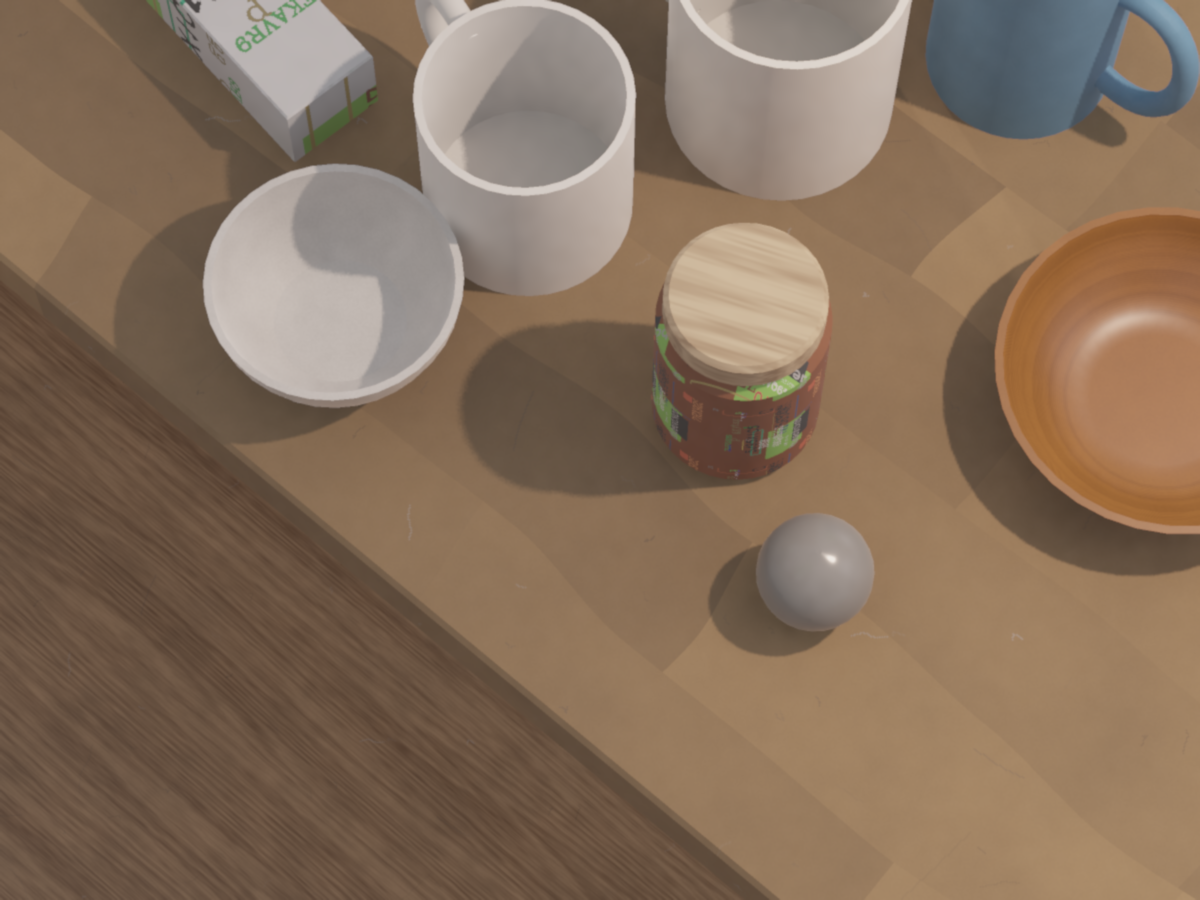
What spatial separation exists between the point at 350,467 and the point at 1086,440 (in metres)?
0.28

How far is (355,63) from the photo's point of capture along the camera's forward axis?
1.29m

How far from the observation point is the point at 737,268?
3.908 feet

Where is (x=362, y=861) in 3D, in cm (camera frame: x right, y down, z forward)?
(-14.4, 24.9, 205.9)

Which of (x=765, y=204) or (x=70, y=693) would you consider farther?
(x=70, y=693)

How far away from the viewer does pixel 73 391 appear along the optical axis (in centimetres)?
217.5

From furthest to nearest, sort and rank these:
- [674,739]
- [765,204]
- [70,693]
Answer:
[70,693] → [765,204] → [674,739]

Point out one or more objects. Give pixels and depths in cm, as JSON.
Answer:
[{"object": "ball", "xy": [815, 572], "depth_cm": 121.2}, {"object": "mug", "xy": [1048, 62], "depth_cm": 126.7}]

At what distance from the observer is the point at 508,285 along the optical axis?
129.1cm

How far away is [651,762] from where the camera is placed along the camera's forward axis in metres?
1.23

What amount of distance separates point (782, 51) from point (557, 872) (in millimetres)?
838

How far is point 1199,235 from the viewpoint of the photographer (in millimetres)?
1279

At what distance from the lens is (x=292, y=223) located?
1289mm

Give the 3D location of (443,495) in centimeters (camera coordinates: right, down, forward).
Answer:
(-5.8, 1.7, 126.8)

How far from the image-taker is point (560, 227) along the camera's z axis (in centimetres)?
124.8

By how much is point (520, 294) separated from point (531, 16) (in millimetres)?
109

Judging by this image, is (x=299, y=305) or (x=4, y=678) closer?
(x=299, y=305)

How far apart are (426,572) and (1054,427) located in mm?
240
